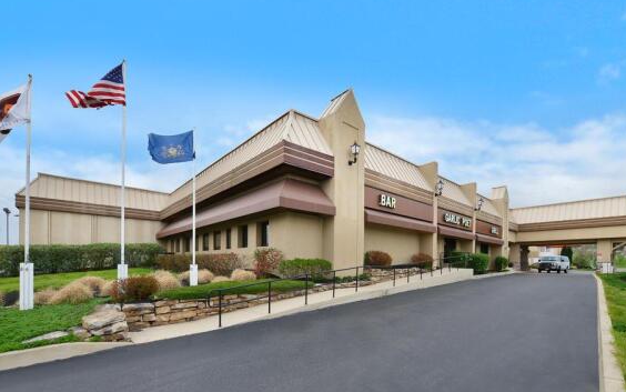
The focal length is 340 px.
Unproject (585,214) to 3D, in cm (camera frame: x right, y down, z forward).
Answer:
(2873, 199, 3501)

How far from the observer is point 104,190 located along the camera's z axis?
30.5 meters

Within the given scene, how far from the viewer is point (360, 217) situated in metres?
16.9

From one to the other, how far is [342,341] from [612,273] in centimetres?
3235

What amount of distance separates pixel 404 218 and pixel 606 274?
66.5ft

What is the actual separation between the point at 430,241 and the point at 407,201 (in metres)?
3.89

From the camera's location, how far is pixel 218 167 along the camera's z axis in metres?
22.6

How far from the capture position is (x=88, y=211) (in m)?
28.1

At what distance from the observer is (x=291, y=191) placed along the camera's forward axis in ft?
47.3

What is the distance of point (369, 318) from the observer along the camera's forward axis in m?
9.23

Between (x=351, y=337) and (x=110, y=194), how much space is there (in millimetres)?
30039

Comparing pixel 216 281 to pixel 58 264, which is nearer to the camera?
pixel 216 281

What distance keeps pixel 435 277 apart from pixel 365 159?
24.2ft

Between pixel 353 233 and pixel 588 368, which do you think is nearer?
pixel 588 368

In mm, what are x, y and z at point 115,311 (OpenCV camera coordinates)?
(-4833, 2841, 8306)

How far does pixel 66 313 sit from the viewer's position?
8.94m

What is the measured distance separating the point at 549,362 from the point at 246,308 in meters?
8.05

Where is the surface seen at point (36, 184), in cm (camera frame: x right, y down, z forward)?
(-2087, -82, 2591)

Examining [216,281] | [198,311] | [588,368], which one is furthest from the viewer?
[216,281]

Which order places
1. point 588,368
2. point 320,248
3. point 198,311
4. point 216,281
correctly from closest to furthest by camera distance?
point 588,368
point 198,311
point 216,281
point 320,248

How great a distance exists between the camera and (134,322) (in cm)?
898

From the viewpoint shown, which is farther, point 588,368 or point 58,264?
point 58,264

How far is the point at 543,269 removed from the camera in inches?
1291
